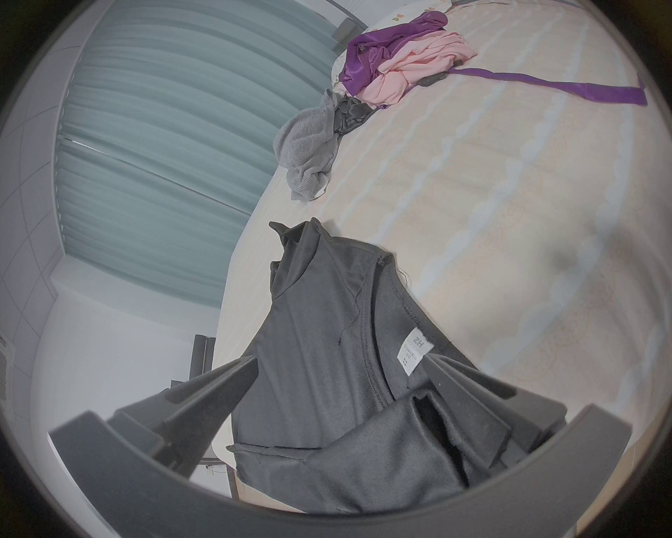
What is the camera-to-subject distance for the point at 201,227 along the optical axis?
150.3cm

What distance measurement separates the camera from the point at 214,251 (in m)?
1.730

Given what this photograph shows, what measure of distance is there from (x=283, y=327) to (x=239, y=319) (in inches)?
14.72

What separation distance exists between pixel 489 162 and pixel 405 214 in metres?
0.093

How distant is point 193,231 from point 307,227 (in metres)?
1.838

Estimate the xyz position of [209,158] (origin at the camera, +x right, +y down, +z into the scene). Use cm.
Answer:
(-100.6, -88.5, 112.8)

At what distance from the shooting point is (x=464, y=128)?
0.441ft

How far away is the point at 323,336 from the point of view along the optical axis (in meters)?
0.201

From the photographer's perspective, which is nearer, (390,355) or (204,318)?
(390,355)

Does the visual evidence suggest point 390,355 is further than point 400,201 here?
No

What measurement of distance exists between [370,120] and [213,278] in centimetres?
232.9

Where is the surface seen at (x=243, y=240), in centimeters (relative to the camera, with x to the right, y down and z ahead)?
(-61.7, -19.4, 112.9)

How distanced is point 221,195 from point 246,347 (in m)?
1.487

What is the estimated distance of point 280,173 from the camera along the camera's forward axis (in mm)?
839

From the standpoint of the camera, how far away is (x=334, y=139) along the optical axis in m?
0.361

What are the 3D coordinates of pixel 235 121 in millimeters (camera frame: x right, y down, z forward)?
(-743, -1096, 1008)

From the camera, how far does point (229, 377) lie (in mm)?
65

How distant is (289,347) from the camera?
9.90 inches

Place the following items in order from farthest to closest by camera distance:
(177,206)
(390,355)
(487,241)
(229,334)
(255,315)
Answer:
(177,206) → (229,334) → (255,315) → (390,355) → (487,241)

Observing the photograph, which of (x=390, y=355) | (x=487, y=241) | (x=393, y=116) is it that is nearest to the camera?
(x=487, y=241)

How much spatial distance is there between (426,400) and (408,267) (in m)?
0.104

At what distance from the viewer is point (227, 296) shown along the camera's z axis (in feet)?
3.099

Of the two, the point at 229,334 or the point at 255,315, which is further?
the point at 229,334
